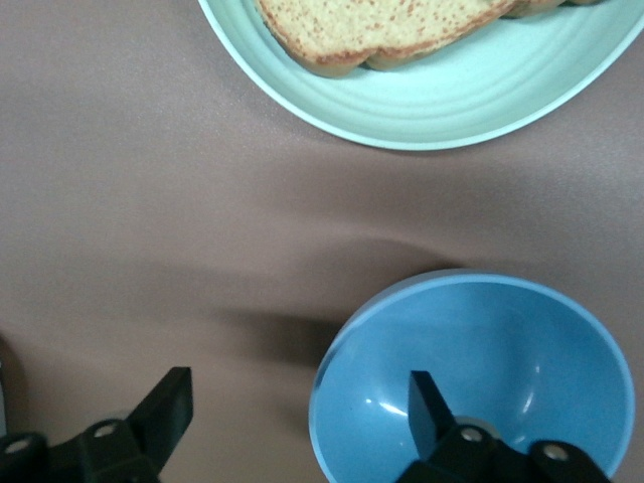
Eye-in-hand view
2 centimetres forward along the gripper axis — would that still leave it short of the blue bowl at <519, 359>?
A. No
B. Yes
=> B
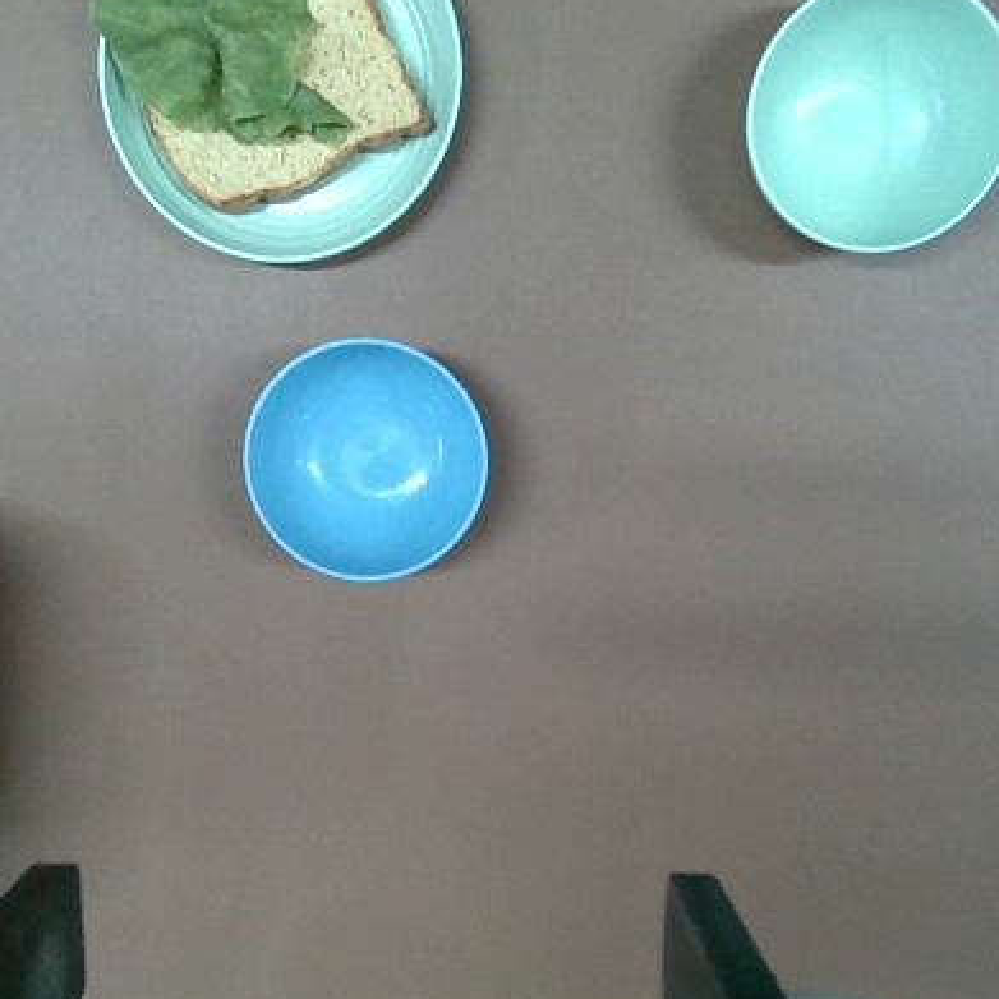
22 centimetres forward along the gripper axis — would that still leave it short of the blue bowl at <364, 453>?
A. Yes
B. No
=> A
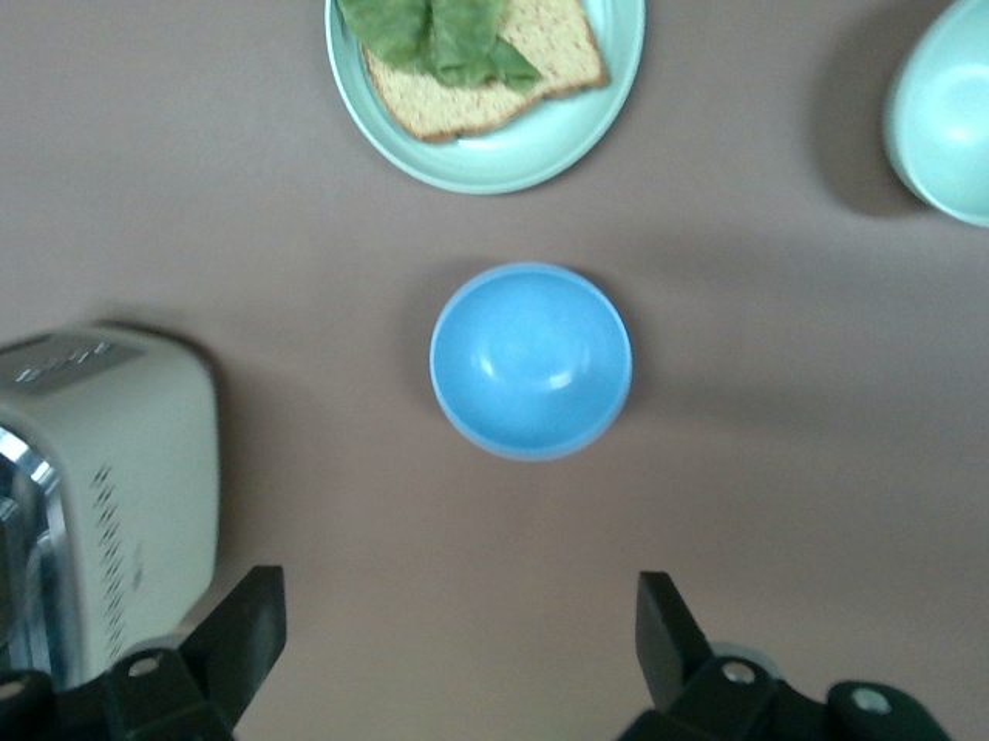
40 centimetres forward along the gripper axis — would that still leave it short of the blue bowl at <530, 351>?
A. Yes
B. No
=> B
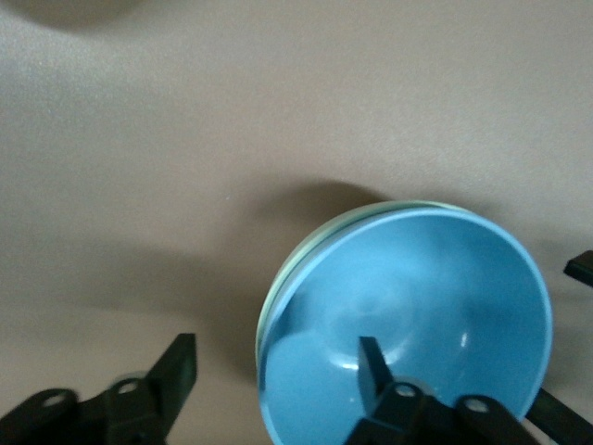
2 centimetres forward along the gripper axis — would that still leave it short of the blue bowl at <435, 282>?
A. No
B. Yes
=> B
